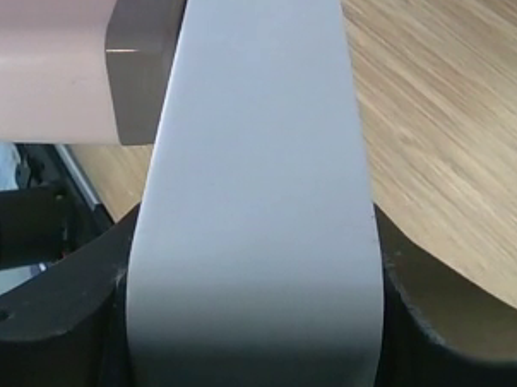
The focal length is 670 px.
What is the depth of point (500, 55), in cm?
25.8
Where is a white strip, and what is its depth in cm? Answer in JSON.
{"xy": [254, 297], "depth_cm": 8.0}
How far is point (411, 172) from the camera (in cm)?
29.3
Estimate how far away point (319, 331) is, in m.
0.08
